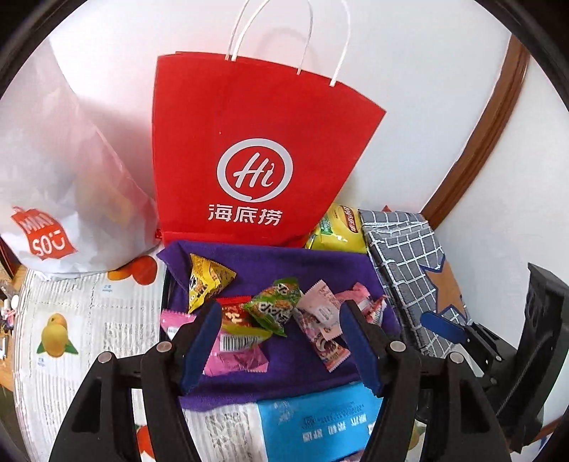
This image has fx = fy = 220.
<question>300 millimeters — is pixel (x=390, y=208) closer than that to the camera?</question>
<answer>No.</answer>
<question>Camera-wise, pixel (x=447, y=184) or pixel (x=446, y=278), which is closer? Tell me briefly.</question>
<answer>Pretty sure it's pixel (x=446, y=278).</answer>
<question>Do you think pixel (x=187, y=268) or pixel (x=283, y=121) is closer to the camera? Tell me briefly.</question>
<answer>Pixel (x=283, y=121).</answer>
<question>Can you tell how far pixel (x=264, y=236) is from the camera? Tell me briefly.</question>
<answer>315 millimeters from the camera.</answer>
